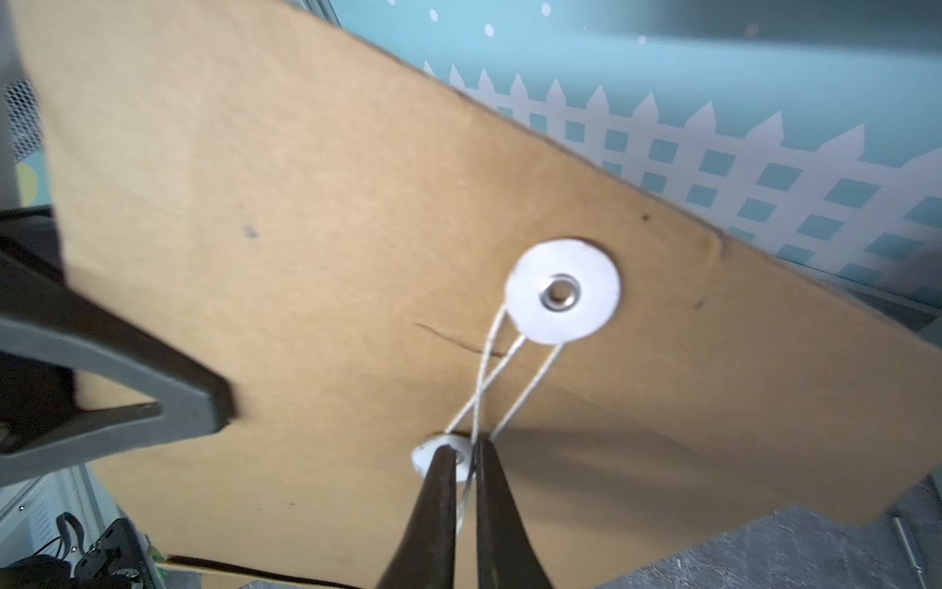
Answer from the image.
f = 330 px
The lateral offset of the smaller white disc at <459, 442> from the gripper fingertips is 0.2 cm left.
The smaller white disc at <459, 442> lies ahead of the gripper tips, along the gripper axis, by 0.8 cm.
